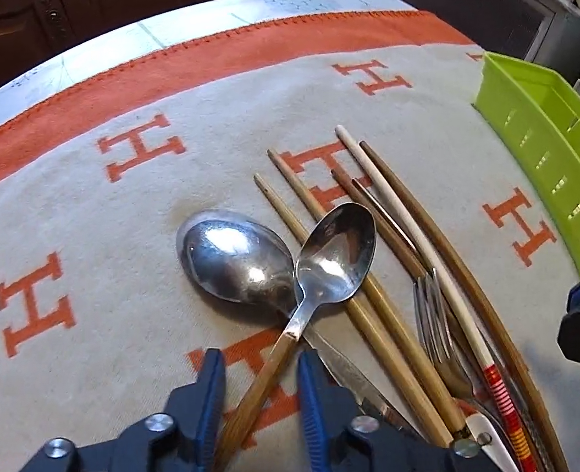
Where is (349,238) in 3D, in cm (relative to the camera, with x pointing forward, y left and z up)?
(13.7, -2.4, -0.1)

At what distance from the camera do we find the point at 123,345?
0.124 metres

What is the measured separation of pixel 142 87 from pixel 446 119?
217 mm

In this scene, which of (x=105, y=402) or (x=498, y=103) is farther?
(x=498, y=103)

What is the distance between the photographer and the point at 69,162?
0.175 meters

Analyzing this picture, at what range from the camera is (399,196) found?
0.562 ft

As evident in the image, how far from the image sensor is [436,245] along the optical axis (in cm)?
15.7

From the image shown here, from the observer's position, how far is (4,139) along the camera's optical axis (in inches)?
7.45

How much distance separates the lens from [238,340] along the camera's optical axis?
0.130 metres

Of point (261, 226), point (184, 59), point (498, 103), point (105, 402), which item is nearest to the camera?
point (105, 402)

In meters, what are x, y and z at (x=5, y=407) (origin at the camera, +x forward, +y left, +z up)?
(0.100, 0.132, -0.076)

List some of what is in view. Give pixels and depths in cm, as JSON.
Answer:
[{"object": "wooden-handled spoon", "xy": [338, 254], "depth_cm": 13.5}, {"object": "large steel spoon", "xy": [235, 260], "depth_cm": 13.7}, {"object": "H-patterned cloth", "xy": [49, 231], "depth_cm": 14.9}]

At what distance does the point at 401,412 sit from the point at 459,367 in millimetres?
31

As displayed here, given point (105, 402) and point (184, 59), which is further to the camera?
point (184, 59)

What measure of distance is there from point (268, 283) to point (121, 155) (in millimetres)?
121

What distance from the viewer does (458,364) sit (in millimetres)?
122

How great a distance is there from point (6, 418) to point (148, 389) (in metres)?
0.080

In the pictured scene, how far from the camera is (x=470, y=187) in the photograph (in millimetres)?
182
